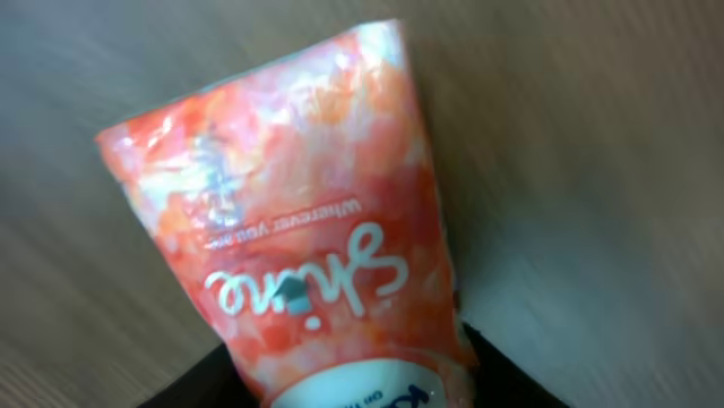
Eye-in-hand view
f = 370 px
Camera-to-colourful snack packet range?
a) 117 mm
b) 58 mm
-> b) 58 mm
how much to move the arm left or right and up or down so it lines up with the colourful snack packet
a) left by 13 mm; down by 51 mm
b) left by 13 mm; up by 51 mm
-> b) left by 13 mm; up by 51 mm
